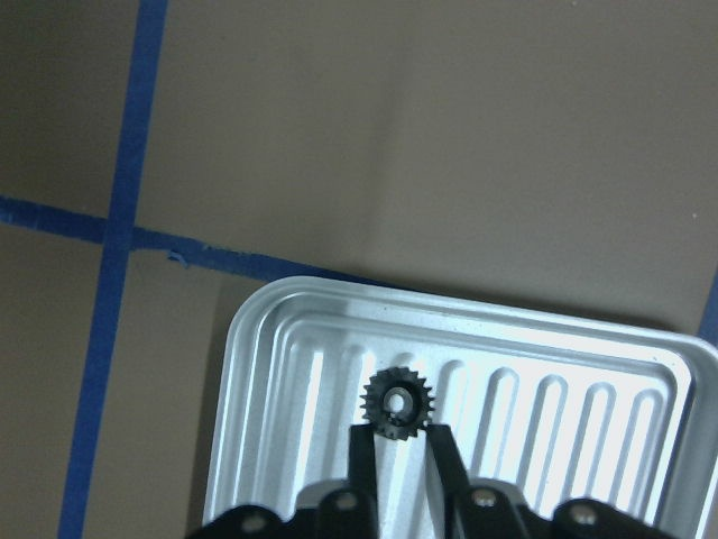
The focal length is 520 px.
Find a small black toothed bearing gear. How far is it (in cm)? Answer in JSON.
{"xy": [397, 401], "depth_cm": 16.4}
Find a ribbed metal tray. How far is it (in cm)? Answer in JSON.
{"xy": [562, 407], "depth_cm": 21.3}
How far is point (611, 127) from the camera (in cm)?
20.1
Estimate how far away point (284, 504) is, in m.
0.216
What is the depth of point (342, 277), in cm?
20.5
